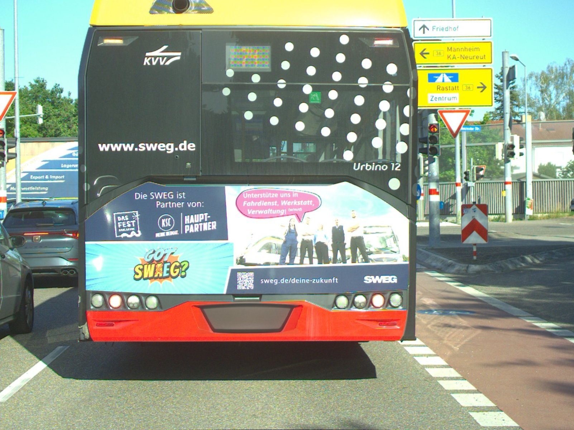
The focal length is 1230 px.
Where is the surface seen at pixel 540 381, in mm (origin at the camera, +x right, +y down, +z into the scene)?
(2047, 1343, 9960)

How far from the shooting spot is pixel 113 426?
8.06m

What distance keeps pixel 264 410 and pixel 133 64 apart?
8.83 feet

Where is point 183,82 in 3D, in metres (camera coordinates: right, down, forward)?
(-0.76, -0.97, 9.03)

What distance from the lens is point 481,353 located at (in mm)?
11719

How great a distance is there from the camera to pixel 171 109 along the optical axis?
896 centimetres

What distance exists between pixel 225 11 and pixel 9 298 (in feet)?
14.1

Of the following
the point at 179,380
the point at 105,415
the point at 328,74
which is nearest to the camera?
the point at 105,415

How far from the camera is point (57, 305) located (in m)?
16.6

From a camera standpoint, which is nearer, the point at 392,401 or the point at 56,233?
the point at 392,401

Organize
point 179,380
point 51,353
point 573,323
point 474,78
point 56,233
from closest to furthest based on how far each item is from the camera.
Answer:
point 179,380, point 51,353, point 573,323, point 56,233, point 474,78

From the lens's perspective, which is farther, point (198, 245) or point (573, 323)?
point (573, 323)

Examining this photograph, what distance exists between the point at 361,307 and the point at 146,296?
1.60m

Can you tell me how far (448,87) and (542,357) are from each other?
19827 mm

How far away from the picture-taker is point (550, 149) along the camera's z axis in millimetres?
65620

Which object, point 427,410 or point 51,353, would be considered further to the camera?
point 51,353

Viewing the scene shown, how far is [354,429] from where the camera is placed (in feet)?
26.3

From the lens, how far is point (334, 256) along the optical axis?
9039mm

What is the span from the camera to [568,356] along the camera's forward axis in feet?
38.0

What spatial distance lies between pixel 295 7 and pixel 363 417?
2995 mm

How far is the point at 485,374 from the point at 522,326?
3.89 metres

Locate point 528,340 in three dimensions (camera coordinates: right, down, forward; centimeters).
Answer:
(250, 129, 1271)

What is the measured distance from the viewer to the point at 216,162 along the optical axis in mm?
9030
